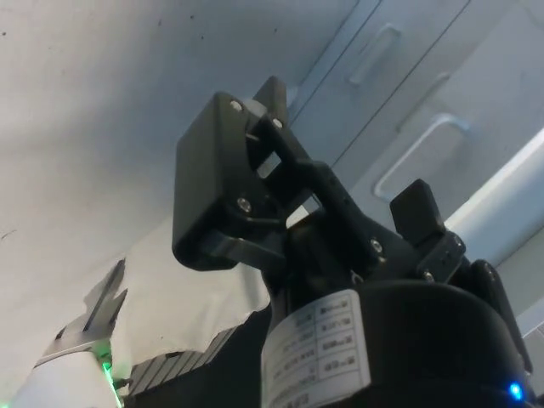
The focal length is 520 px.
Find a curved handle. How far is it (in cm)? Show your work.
Position in the image: (388, 34)
Opposite edges: (349, 82), (395, 27)
Span in pixels = √((395 − 349)² + (82 − 27)²) = 72 px
True span ≈ 7.0 cm
Distance = focal length × true span ÷ span in pixels = 520 × 7.0 ÷ 72 = 50.6 cm
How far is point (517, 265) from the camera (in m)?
0.459
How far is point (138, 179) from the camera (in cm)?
54.1
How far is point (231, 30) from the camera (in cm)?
46.3
